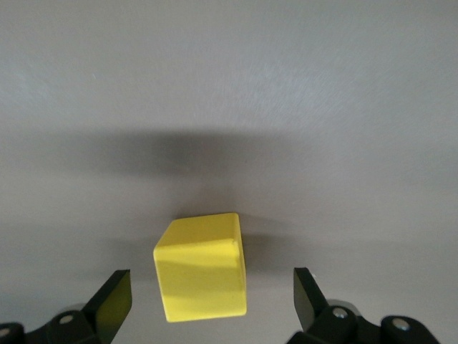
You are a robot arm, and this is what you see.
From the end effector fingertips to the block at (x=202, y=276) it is 1 centimetre.
